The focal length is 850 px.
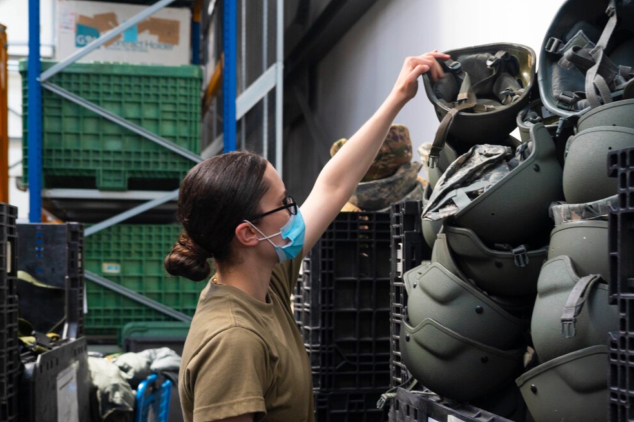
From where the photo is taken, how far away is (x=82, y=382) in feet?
11.0

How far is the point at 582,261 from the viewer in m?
1.51

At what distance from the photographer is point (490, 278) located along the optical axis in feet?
5.75

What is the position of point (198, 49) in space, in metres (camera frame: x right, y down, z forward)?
(-1.01, -1.35, 7.28)

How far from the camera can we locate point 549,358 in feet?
4.96

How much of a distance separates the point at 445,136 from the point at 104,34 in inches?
181

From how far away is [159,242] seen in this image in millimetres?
5820

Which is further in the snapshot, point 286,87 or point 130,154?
point 286,87

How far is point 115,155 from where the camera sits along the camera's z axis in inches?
225

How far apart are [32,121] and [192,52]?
1986 millimetres

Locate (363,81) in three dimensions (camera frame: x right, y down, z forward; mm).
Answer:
(380, -1051, 7076)

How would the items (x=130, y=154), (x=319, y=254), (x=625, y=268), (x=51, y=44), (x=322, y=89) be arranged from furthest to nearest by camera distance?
(x=51, y=44) → (x=322, y=89) → (x=130, y=154) → (x=319, y=254) → (x=625, y=268)

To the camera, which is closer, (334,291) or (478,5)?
(334,291)

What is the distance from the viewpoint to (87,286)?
5731mm

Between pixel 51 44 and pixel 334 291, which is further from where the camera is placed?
pixel 51 44

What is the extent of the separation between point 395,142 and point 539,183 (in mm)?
1919

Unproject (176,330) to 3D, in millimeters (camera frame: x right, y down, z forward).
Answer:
(-921, 779, 5462)

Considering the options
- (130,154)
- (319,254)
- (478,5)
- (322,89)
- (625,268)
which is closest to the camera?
(625,268)

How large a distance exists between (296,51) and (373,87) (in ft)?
9.43

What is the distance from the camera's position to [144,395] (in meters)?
3.69

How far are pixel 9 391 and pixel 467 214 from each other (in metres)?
1.53

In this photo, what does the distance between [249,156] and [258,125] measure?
17.3 ft

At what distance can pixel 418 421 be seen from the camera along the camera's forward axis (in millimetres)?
1845
